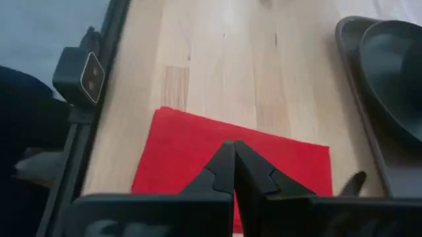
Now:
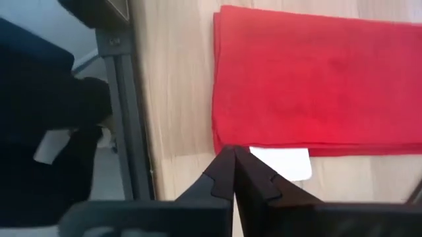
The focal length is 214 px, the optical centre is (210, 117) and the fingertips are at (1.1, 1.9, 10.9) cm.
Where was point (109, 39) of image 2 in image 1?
[79, 112]
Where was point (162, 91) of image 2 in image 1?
[104, 155]
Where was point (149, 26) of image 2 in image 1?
[111, 109]
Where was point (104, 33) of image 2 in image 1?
[77, 108]
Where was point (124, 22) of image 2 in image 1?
[93, 104]
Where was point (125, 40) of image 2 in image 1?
[90, 115]
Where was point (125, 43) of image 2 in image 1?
[89, 117]
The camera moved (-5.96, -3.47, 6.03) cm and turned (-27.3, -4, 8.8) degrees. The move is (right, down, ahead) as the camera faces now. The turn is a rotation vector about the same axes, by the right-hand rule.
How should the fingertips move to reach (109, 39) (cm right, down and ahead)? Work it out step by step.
Same point in image 1: (79, 112)
Lens distortion: small
With the camera's turn undone = (79, 112) rotated by (27.3, 4, -8.8) degrees = (79, 25)
Shift in x = 79 - 109 = -30 px
Pixels from centre = 79 - 210 = -131 px
Depth = (focal length * move right - pixels from centre * move ahead) / shift = (214 * (-5.96) - (-131) * 6.03) / (-30) = (-1275.44 - (-789.93)) / (-30) = -485.51 / (-30) = 16.2 cm
Right of the camera ≈ -7.8 cm
Down from the camera ≈ -6.1 cm
From the fingertips = (right, down, depth) - fingertips = (-7.8, -6.1, 16.2) - (1.1, 1.9, 10.9) = (-8.9, -8.0, 5.3) cm
Would closing now pinch that exact spot? no
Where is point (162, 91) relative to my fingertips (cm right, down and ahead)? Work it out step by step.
Same point in image 1: (104, 155)
Lens distortion: small
With the camera's turn undone = (104, 155) rotated by (27.3, 4, -8.8) degrees = (120, 66)
Shift in x = 120 - 162 = -42 px
Pixels from centre = 120 - 210 = -90 px
Depth = (focal length * move right - pixels from centre * move ahead) / shift = (214 * (-5.96) - (-90) * 6.03) / (-42) = (-1275.44 - (-542.7)) / (-42) = -732.74 / (-42) = 17.4 cm
Right of the camera = (x - centre x) * depth / focal length = (162 - 210) * 17.4 / 214 = -3.9 cm
Down from the camera = (y - centre y) * depth / focal length = (91 - 117) * 17.4 / 214 = -2.1 cm
From the fingertips = (right, down, depth) - fingertips = (-3.9, -2.1, 17.4) - (1.1, 1.9, 10.9) = (-5.0, -4.0, 6.5) cm
Would closing now pinch that exact spot? no
